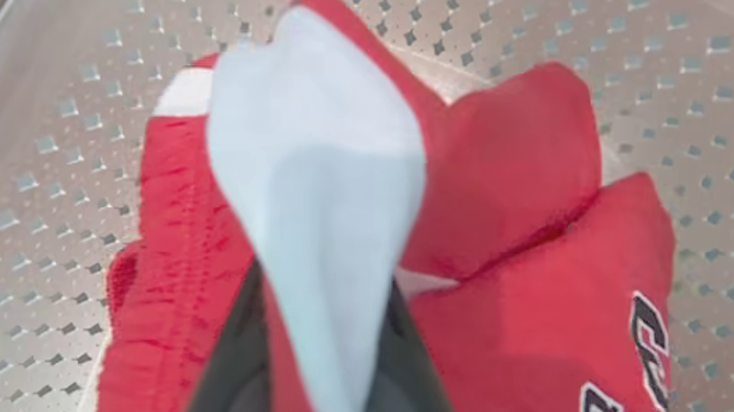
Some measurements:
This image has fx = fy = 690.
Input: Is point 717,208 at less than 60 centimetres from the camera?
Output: Yep
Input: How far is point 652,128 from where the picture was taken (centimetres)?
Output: 25.1 centimetres
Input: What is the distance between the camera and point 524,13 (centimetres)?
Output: 23.3 centimetres
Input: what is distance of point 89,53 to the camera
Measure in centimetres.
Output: 18.3 centimetres
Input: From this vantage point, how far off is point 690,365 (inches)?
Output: 9.5 inches
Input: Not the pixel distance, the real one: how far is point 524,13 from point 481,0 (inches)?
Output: 0.6 inches
